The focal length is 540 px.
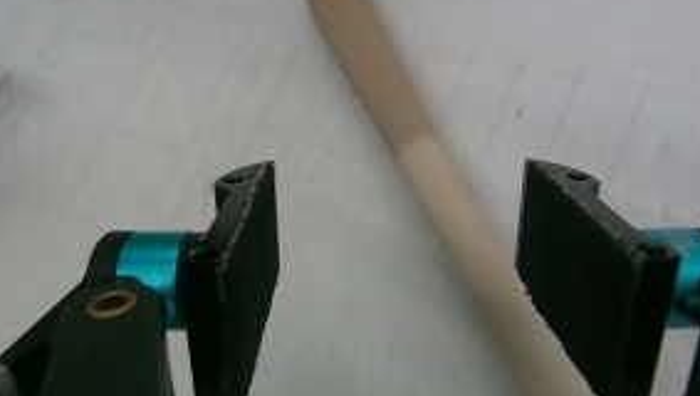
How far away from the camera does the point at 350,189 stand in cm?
19.3

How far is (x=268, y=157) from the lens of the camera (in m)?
0.218

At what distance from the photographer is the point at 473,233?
0.541ft

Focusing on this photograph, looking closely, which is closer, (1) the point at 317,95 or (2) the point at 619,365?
(2) the point at 619,365

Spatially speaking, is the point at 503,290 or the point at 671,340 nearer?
the point at 671,340

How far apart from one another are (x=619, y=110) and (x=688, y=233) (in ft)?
0.292

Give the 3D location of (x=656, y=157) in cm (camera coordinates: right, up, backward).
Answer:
(8.5, 1.1, -14.9)

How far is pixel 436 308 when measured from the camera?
162 mm

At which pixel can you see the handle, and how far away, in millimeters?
(439, 194), 176 millimeters

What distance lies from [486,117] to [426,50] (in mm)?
39

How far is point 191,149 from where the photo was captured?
0.242m

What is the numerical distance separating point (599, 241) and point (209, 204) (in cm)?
17.5

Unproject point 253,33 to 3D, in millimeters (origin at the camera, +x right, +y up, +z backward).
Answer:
(-46, 79, -253)

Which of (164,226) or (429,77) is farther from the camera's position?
(164,226)

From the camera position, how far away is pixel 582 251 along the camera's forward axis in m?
0.081

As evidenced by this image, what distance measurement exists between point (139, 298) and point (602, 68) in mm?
153

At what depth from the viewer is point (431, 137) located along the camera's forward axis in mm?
185

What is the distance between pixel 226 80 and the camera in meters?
0.249
